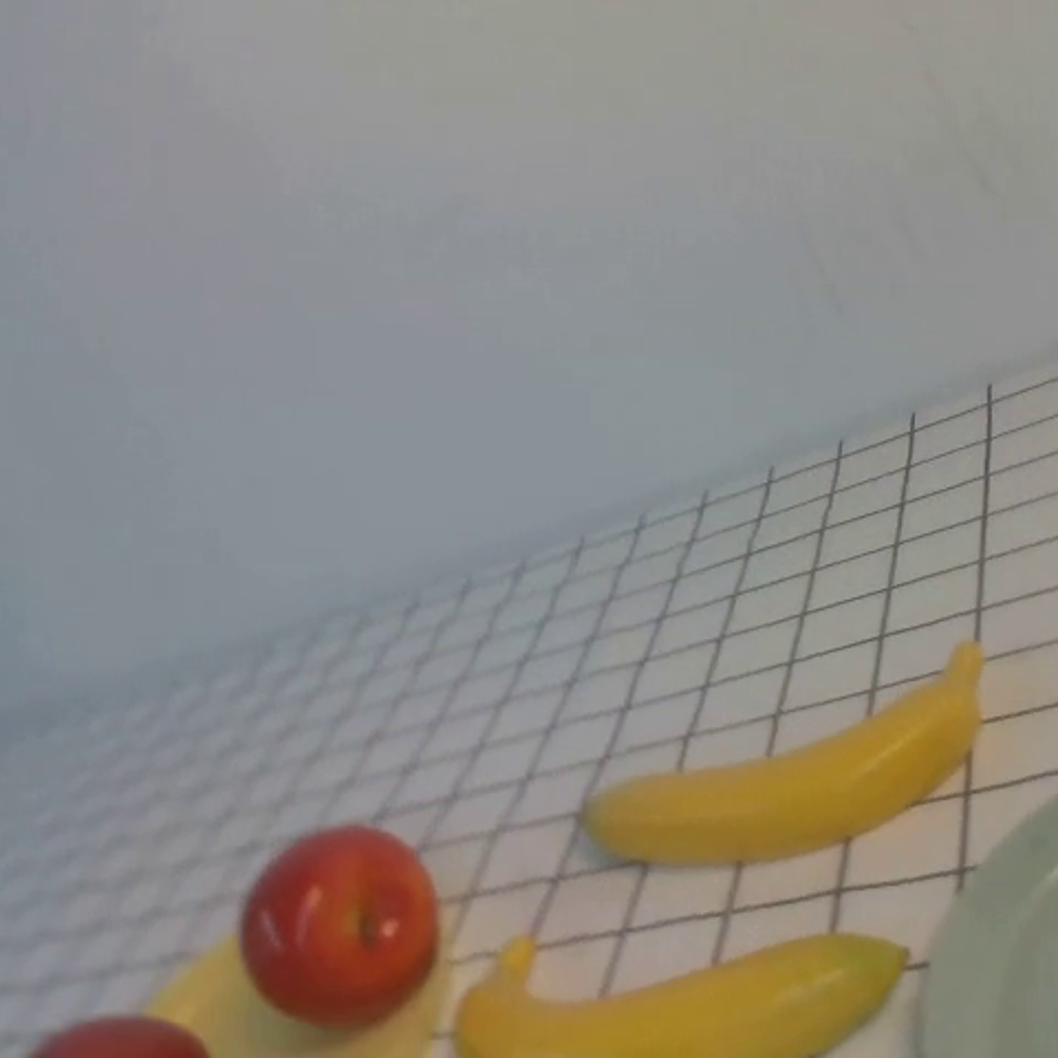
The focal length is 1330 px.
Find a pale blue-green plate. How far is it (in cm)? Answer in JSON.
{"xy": [1012, 975], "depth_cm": 44.5}
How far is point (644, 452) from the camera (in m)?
0.895
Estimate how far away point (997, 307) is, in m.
0.797
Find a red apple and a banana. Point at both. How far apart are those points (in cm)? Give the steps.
Red apple: at (340, 909), depth ≈ 54.3 cm
Banana: at (796, 803), depth ≈ 52.9 cm
Offset in the image plane ≈ 18.9 cm
Depth offset = 54.3 − 52.9 = 1.4 cm
Total distance = √(offset in the image plane² + depth offset²) = √(18.9² + 1.4²) = 19.0 cm
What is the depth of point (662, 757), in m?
0.658
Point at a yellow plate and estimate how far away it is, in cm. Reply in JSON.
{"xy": [214, 1001], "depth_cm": 63.2}
